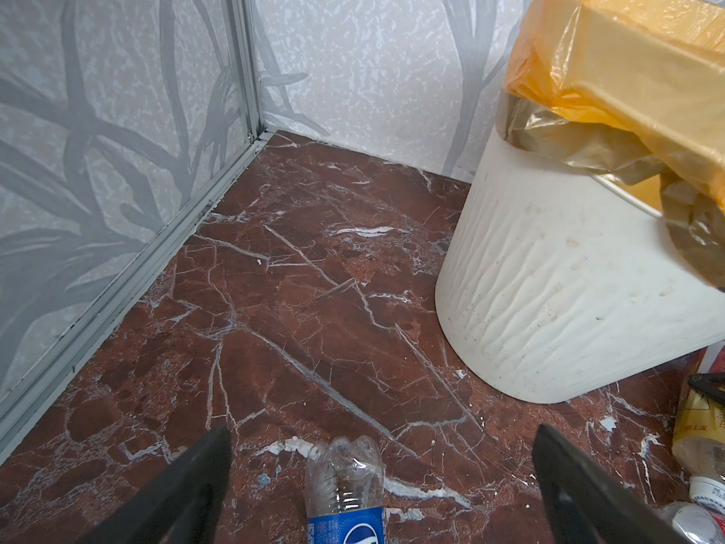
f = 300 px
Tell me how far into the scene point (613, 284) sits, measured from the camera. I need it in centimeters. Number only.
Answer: 18.0
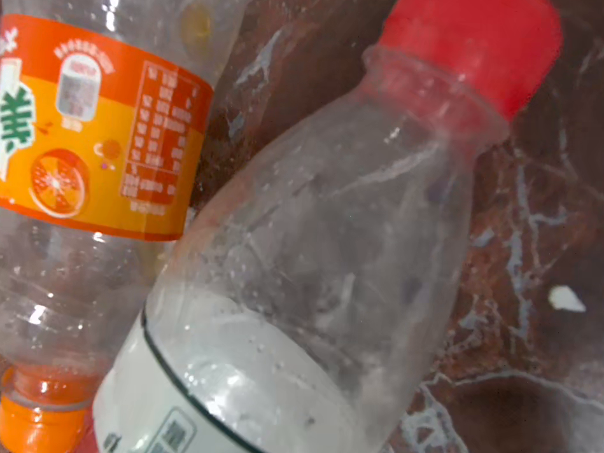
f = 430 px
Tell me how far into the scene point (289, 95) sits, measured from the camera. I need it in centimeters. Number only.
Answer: 13.8
